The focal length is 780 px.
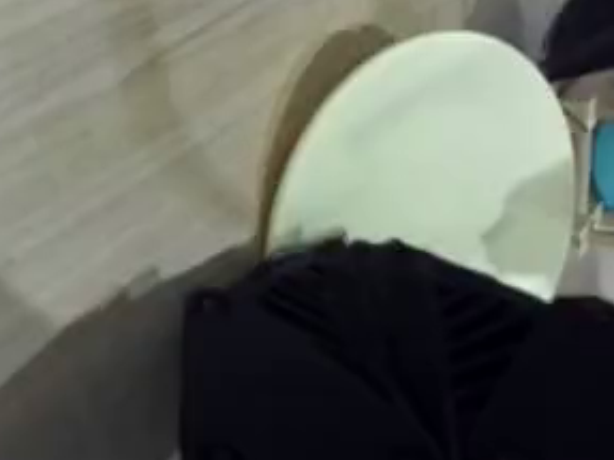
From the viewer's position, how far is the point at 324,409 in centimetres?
13.9

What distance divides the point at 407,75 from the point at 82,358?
4.24 inches

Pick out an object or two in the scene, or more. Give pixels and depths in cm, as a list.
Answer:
- cream-green plate (424, 159): 21.4 cm

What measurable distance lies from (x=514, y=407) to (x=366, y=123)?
3.23 inches

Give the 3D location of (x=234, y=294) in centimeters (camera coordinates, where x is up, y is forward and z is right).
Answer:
(-1.4, 16.5, -1.6)

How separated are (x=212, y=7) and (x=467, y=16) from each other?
15.3 centimetres

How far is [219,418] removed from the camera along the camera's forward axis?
0.438ft

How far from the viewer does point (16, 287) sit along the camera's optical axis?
0.429 feet

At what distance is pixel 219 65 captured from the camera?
0.17 meters

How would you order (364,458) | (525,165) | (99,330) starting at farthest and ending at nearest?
(525,165), (99,330), (364,458)

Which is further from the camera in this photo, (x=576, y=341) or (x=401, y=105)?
(x=401, y=105)

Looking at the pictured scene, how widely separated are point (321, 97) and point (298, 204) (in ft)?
0.09

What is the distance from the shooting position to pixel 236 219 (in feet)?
0.61

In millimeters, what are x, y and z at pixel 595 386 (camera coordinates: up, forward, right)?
(-27, 147, 49)

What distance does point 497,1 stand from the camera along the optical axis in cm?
32.0

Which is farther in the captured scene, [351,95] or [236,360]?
[351,95]

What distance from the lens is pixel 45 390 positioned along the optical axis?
0.14 meters

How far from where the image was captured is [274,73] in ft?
0.63
